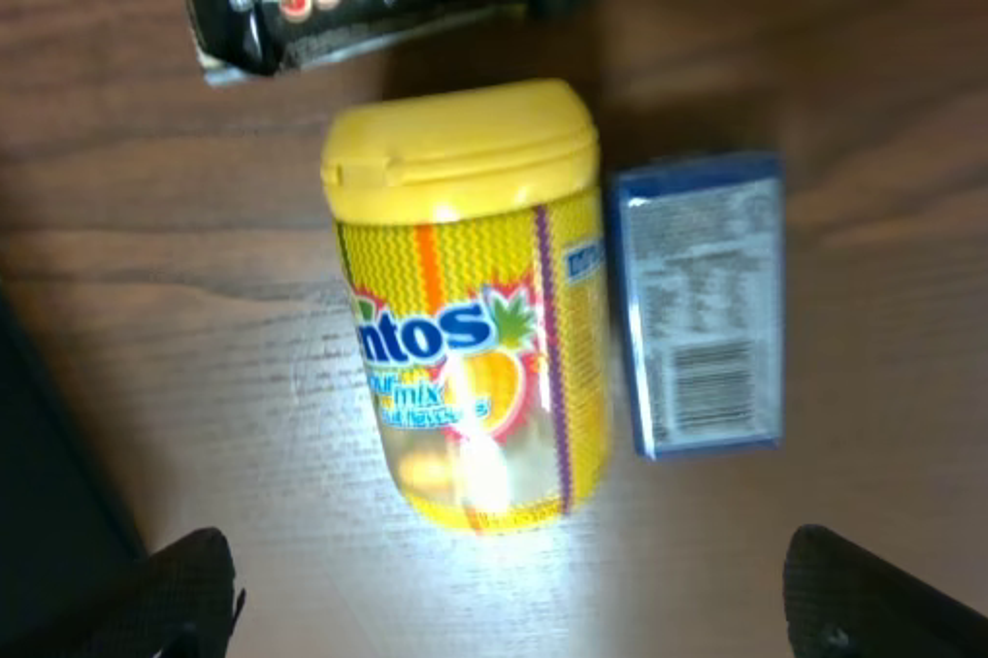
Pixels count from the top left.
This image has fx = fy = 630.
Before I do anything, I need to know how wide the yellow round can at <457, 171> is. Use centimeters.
5.1 cm.
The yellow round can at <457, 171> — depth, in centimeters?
11.0 cm.
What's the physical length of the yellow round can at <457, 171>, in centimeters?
8.9 cm.
